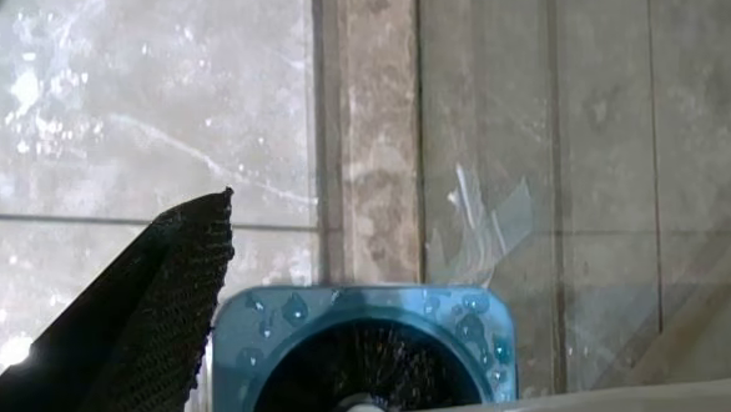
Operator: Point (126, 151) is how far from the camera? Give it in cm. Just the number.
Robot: 42.2
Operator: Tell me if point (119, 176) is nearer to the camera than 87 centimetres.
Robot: yes
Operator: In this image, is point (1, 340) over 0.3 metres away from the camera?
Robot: yes
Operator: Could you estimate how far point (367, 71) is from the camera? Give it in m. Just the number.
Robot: 0.416
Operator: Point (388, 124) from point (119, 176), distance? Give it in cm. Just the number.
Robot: 13.7
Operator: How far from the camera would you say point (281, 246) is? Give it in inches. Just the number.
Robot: 17.1
